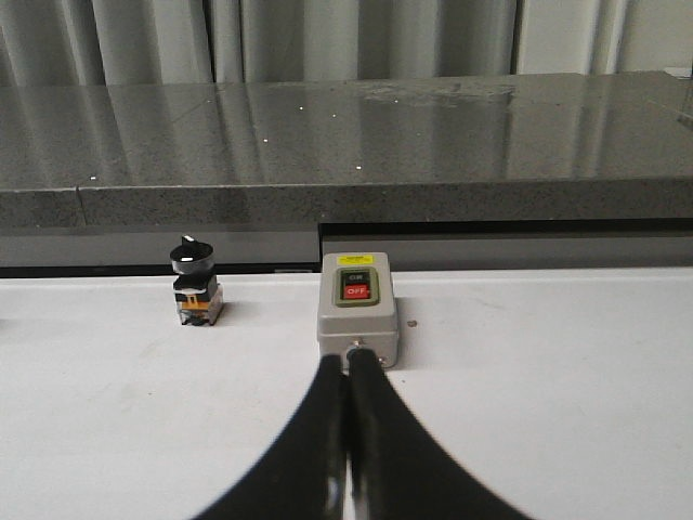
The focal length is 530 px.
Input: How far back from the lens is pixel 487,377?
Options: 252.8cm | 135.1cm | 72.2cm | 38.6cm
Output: 38.6cm
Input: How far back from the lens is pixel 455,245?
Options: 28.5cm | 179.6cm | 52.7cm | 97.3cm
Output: 52.7cm
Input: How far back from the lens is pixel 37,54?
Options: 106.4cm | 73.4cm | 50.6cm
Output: 106.4cm
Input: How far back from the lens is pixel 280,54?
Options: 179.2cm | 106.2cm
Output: 106.2cm
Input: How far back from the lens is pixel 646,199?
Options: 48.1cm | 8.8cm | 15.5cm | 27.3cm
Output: 48.1cm
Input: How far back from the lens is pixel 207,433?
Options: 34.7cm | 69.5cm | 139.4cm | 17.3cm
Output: 34.7cm
